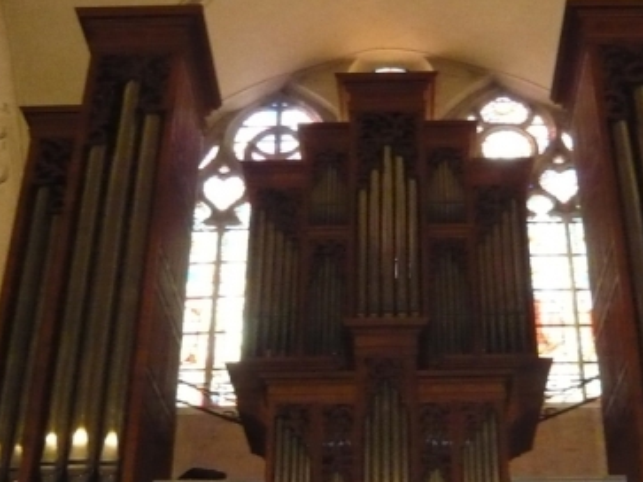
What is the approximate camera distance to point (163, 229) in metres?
8.86

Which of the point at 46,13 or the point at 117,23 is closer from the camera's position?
the point at 117,23

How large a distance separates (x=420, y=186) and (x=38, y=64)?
24.0ft

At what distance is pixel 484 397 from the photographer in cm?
750

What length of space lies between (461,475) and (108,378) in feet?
7.93

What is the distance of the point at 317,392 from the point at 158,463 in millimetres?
1499

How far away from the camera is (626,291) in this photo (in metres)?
7.98

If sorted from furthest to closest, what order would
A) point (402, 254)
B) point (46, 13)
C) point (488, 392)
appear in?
point (46, 13) → point (402, 254) → point (488, 392)

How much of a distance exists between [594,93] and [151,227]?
11.7 ft

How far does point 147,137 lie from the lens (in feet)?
30.3

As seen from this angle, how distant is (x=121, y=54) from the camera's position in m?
9.87

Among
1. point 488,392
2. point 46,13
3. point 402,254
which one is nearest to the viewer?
point 488,392

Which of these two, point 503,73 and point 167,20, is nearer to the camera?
point 167,20

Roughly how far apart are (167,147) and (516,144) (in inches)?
317

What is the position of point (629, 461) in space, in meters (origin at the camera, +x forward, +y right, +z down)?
(7.57, 2.00, 1.43)

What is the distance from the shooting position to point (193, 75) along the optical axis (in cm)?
1010

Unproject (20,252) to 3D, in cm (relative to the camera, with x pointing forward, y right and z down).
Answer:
(896, -222, 9)

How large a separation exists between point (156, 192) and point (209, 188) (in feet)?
23.9

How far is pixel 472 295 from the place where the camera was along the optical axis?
9.12m

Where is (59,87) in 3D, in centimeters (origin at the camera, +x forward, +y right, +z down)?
(1515, -325, -189)

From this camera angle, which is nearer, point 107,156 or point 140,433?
point 140,433

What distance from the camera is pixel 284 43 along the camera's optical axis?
1639cm

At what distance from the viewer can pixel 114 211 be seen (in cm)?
876
